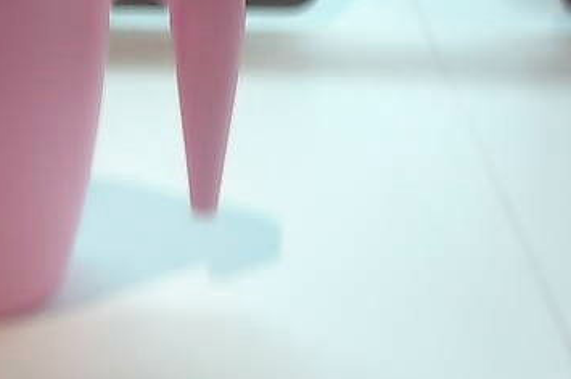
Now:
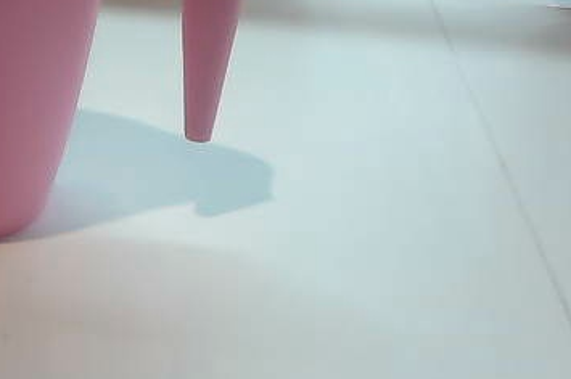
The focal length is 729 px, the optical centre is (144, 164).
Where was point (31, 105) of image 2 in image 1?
[42, 196]
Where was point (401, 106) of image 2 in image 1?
[403, 152]
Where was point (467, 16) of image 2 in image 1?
[466, 50]
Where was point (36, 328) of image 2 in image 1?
out of view
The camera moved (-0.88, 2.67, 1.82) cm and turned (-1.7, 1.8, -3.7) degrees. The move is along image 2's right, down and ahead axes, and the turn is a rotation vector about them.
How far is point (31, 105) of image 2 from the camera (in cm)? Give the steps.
In image 1: (42, 196)
Lens distortion: small
With the camera's turn undone = (42, 196) rotated by (1.7, -1.8, 3.7) degrees = (17, 167)
Disparity in y = 167 - 105 = 62 px
Pixels from centre = 167 - 164 = 3 px
Depth = (focal length * move down - pixels from centre * move ahead) / disparity = (729 * 2.67 - 3 * 1.82) / 62 = (1946.43 - 5.46) / 62 = 1940.97 / 62 = 31.3 cm
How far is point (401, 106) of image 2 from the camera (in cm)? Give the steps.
In image 1: (403, 152)
Lens distortion: small
With the camera's turn undone = (403, 152) rotated by (1.7, -1.8, 3.7) degrees = (379, 146)
Disparity in y = 146 - 106 = 40 px
Pixels from centre = 146 - 164 = -18 px
Depth = (focal length * move down - pixels from centre * move ahead) / disparity = (729 * 2.67 - (-18) * 1.82) / 40 = (1946.43 - (-32.76)) / 40 = 1979.19 / 40 = 49.5 cm
